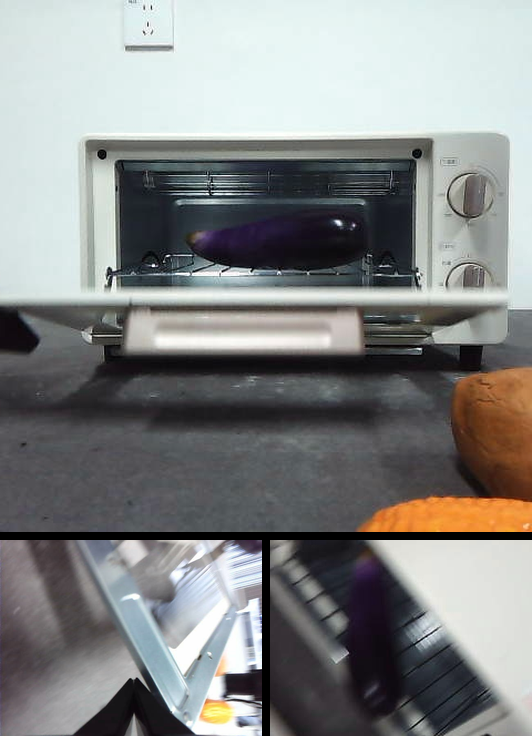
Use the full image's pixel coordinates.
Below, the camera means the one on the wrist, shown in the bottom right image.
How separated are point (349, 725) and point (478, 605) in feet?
0.717

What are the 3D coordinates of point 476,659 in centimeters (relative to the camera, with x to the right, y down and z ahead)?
(5.9, 1.7, 32.7)

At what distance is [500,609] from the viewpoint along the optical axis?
0.362 metres

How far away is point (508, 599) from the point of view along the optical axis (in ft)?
1.219

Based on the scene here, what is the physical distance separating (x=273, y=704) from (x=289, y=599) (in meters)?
0.128

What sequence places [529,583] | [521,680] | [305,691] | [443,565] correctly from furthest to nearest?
[305,691]
[529,583]
[443,565]
[521,680]

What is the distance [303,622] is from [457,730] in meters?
0.237

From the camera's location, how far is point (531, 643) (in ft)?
1.173

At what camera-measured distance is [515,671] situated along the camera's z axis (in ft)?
1.103

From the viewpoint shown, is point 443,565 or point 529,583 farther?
point 529,583

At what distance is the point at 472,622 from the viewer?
343 millimetres

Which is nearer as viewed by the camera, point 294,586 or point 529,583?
point 529,583

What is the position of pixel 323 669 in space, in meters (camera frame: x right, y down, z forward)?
(-0.088, 0.037, 0.504)

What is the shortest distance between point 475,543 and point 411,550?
0.071 metres

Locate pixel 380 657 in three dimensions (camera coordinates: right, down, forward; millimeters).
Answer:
(-21, 20, 442)

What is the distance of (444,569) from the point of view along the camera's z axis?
35.8cm

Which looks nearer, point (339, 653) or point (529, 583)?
point (529, 583)

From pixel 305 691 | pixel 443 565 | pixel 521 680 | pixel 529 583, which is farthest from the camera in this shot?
pixel 305 691

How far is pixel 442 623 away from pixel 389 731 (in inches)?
8.27

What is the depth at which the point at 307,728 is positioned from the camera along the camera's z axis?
18.34 inches

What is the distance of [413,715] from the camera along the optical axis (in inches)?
18.49

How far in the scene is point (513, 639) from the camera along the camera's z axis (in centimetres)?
35.1

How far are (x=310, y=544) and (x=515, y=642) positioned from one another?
0.254 metres
